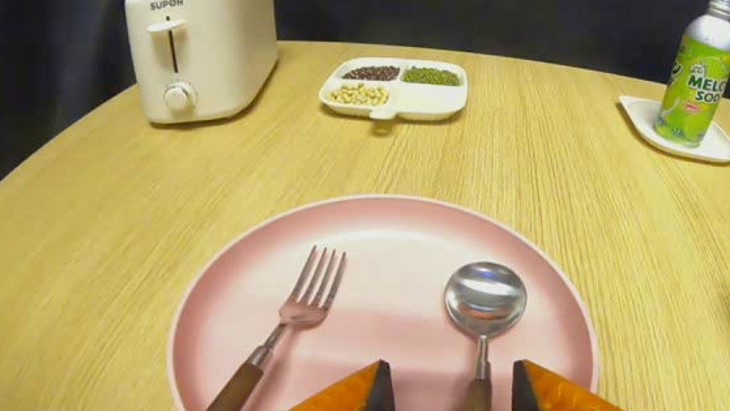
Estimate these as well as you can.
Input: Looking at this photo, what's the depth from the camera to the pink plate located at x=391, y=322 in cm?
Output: 22
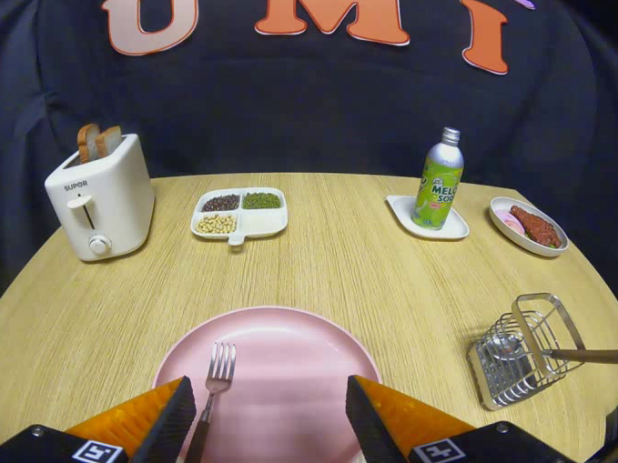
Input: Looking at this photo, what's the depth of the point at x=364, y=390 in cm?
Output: 12
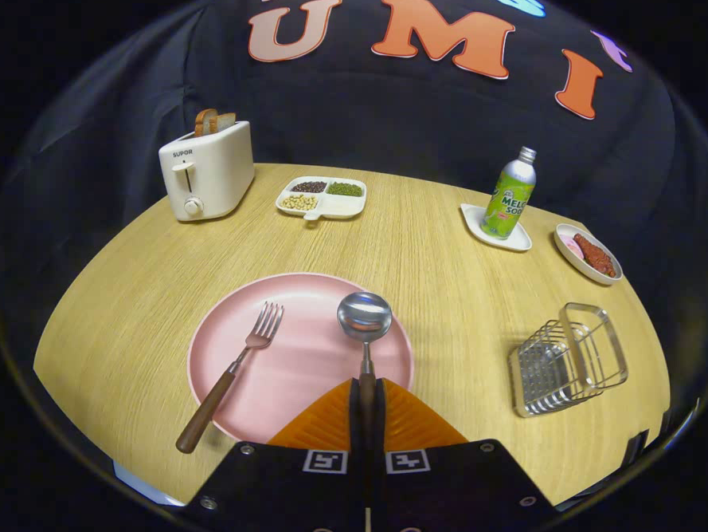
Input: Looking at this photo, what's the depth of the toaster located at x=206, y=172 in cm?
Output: 34
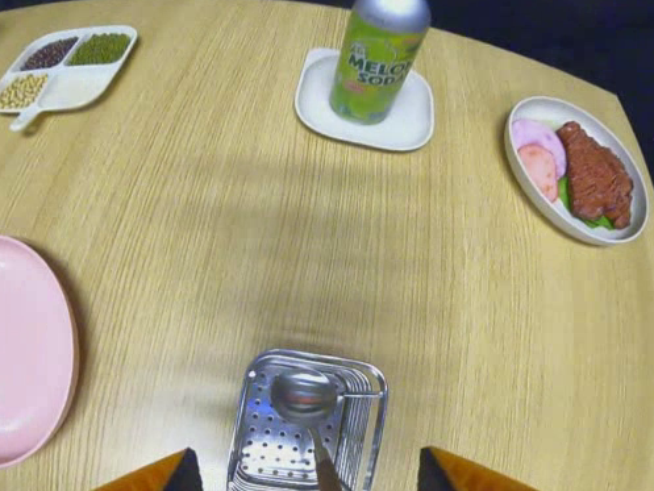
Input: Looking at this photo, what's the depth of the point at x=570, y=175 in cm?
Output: 41
